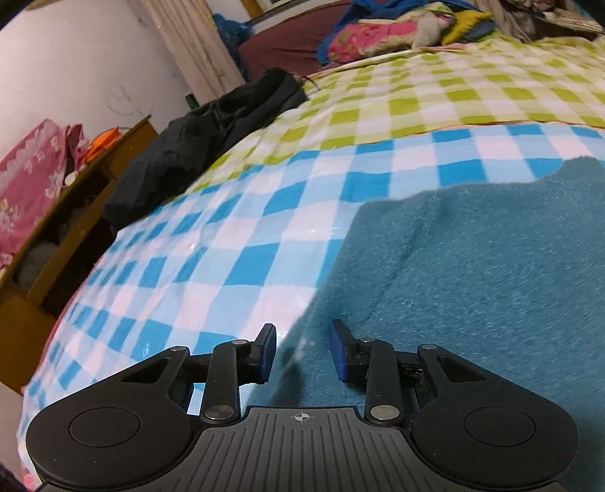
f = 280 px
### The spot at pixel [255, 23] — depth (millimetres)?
Relative to the camera, the spot at pixel [255, 23] sits at a depth of 1528 mm.

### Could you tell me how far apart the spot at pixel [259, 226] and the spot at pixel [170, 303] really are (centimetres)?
Between the spot at pixel [259, 226] and the spot at pixel [170, 303], the distance is 14.7 cm.

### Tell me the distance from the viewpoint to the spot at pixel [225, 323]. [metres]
Seen from the camera, the spot at pixel [225, 323] lies at a depth of 0.253 m.

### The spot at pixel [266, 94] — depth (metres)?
Measured from the camera, the spot at pixel [266, 94] is 0.658 m away.

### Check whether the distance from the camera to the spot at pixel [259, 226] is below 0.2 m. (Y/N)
N

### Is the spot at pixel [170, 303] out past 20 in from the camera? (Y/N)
N

